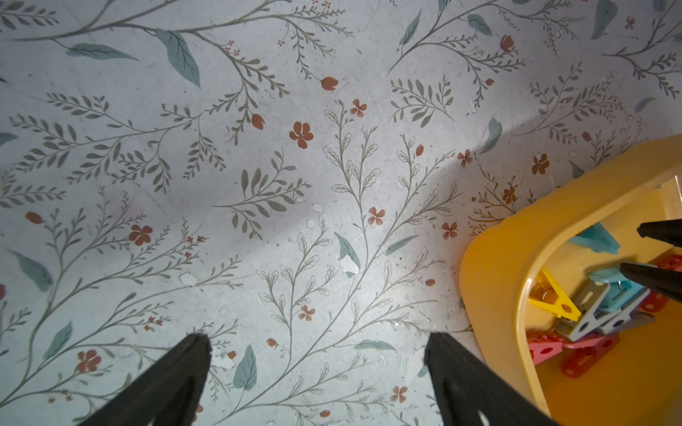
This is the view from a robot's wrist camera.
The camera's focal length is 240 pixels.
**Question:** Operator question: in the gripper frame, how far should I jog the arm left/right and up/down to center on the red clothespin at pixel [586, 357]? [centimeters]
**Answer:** Right: 21 centimeters / down: 10 centimeters

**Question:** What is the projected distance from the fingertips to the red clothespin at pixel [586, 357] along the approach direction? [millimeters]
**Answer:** About 63 millimeters

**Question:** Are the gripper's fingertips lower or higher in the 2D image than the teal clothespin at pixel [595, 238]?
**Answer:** Lower

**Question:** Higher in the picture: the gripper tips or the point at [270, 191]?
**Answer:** The point at [270, 191]

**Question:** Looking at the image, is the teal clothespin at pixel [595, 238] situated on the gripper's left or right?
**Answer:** Right

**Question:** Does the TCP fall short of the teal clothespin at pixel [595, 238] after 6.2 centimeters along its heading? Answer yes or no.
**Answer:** Yes

